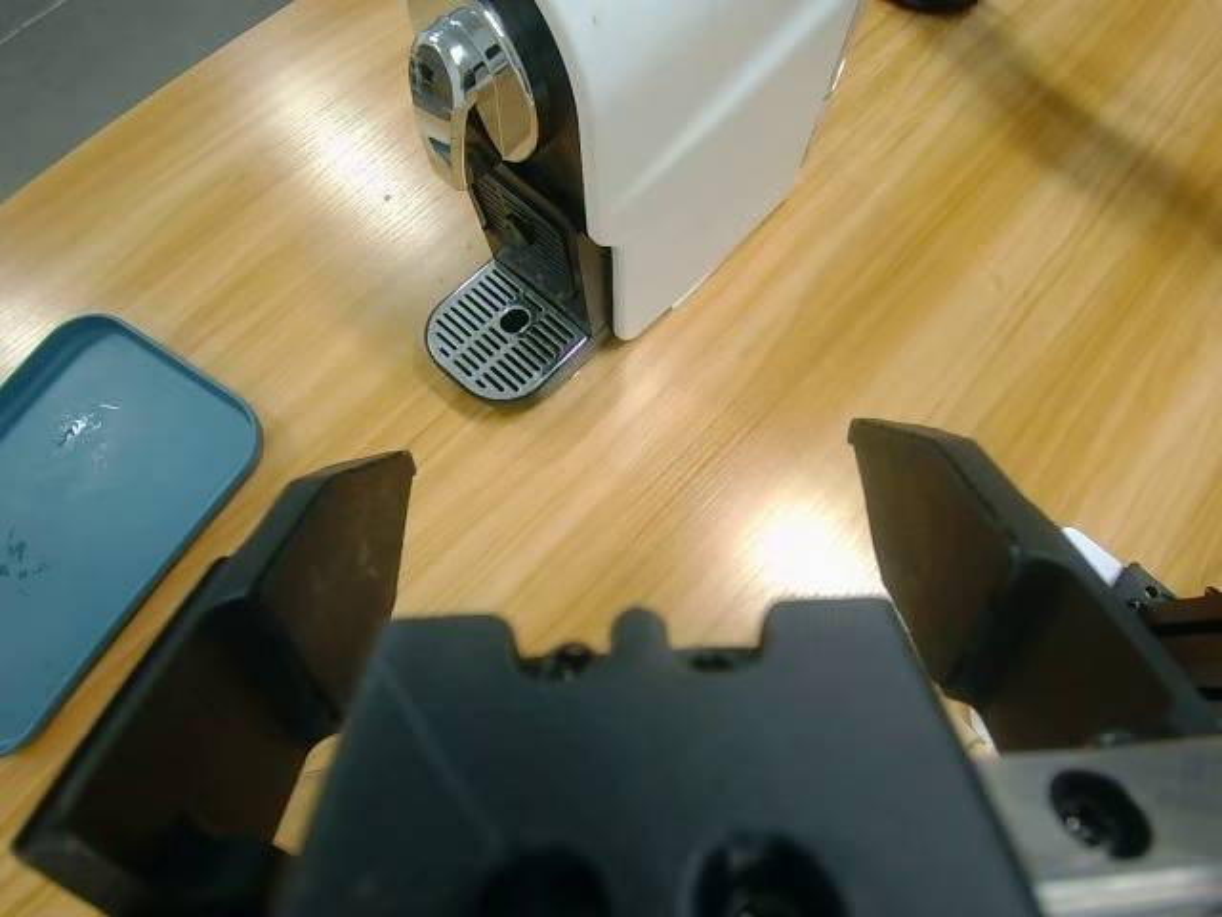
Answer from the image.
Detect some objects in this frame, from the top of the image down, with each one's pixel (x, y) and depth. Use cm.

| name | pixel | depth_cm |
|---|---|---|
| white coffee machine | [610, 155] | 21.8 |
| blue tray | [115, 451] | 33.7 |

